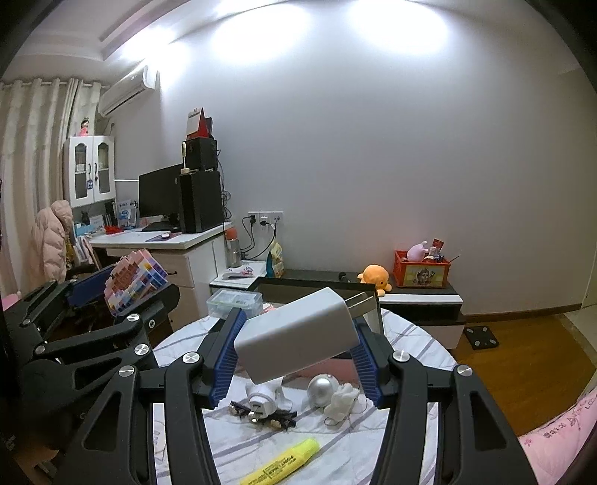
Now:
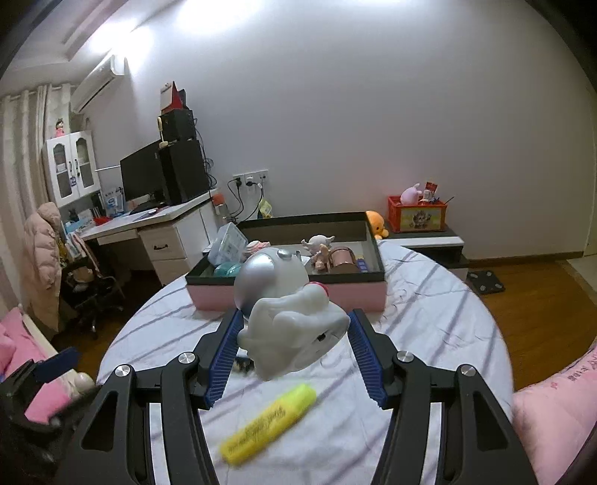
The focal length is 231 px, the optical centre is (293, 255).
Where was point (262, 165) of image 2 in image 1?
[278, 206]
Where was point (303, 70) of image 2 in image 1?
[329, 117]
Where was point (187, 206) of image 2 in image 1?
[201, 237]
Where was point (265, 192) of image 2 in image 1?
[278, 233]
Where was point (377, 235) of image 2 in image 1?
[380, 289]
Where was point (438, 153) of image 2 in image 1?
[448, 211]
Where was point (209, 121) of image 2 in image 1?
[232, 153]
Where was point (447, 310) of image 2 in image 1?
hidden
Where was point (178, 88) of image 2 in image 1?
[206, 116]
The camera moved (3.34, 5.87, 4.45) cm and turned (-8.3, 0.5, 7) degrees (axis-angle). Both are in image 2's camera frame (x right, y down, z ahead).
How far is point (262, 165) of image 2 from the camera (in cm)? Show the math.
Same point in image 1: (278, 206)
Lens distortion: small
Without the rotation = (278, 206) rotated by (8.3, -0.5, -7) degrees = (267, 172)
Parallax in y = 172 − 165 = 7 px, too small to triangulate
Estimated depth ≈ 137.3 cm
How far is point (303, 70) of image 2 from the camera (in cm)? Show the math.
Same point in image 1: (329, 117)
Lens distortion: too large to triangulate
Estimated depth ≈ 104.3 cm
